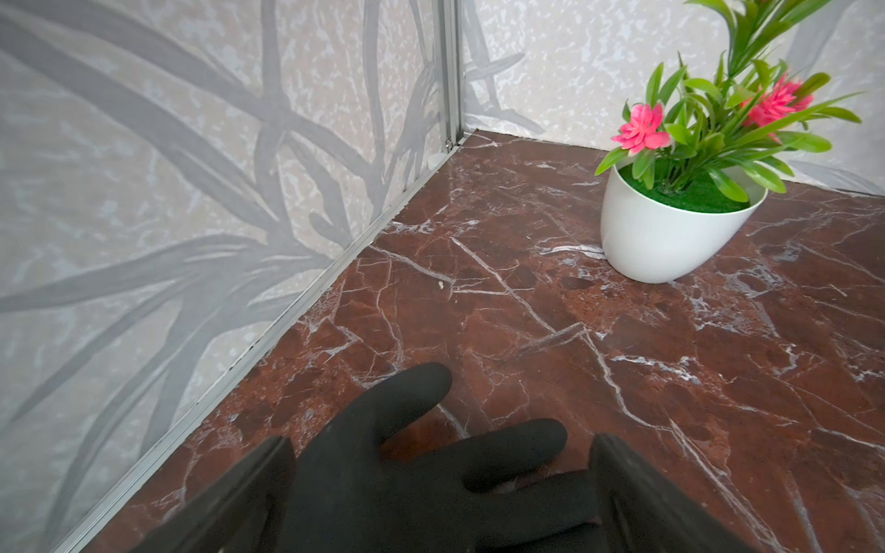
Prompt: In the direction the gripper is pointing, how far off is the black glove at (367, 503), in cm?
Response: about 2.7 centimeters

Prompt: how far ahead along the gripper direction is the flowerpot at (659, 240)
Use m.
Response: about 0.148 meters

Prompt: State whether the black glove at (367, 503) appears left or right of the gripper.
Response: left

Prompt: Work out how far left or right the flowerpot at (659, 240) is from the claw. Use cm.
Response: 15.8 centimeters right

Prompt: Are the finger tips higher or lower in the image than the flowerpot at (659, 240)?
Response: lower

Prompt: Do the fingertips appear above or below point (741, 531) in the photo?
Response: above

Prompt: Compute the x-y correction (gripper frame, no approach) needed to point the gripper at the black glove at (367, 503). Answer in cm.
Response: 3.6 centimeters left / 7.7 centimeters down

